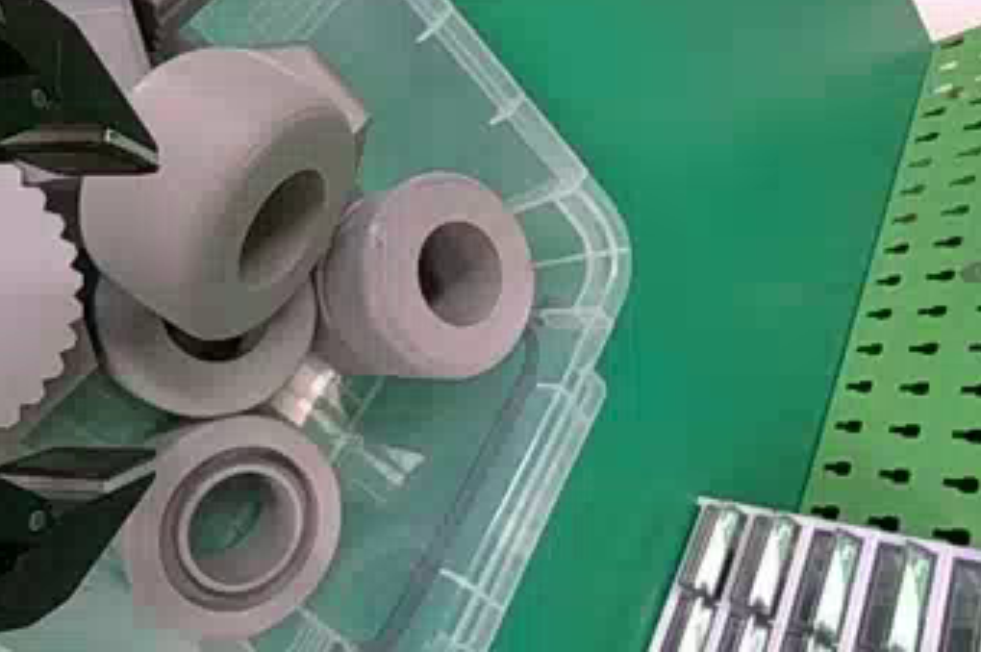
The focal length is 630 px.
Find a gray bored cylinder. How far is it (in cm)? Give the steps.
Pixel: (388, 298)
Endpoints: (423, 377), (430, 175)
Size in pixels = sqrt((430 - 423)^2 + (377 - 175)^2) = 202 px
Real size: about 9.3 cm
Distance from the camera = focal length * real size / size in pixels = 630 * 9.3 / 202 = 29.0 cm
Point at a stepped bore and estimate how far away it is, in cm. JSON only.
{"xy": [310, 529], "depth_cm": 30.1}
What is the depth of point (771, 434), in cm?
61.3
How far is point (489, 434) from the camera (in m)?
0.292
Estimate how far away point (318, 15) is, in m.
0.281
